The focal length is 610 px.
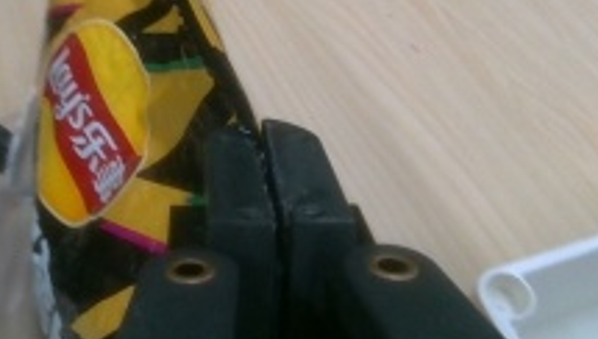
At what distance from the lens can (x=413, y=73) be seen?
1.290 ft

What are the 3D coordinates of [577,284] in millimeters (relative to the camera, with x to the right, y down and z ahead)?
(110, 46, 266)

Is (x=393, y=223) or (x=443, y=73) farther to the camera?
(x=443, y=73)

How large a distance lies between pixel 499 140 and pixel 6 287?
0.280m

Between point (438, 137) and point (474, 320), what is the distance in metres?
0.308

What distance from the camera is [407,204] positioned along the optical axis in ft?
1.115

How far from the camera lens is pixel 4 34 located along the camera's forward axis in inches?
15.41

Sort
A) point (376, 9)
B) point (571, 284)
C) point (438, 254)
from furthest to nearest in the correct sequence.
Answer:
point (376, 9), point (438, 254), point (571, 284)

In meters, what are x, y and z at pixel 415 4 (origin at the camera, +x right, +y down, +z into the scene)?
(0.079, -0.115, 0.429)

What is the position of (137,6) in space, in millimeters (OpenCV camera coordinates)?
(-43, -44, 155)

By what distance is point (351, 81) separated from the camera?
0.387 m

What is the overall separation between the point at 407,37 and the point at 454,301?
0.360m

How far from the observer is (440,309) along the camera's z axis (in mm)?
68

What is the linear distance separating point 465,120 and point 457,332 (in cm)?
32.3

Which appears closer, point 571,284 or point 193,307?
point 193,307

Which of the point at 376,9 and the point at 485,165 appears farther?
the point at 376,9

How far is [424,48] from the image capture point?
1.332 ft

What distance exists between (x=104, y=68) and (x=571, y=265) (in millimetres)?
183

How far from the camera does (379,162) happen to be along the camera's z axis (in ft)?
1.162

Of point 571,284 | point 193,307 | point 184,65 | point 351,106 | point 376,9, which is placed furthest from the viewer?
point 376,9

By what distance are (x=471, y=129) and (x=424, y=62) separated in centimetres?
5.6

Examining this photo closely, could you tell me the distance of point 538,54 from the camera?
408 mm

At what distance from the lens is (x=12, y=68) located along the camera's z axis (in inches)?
14.77
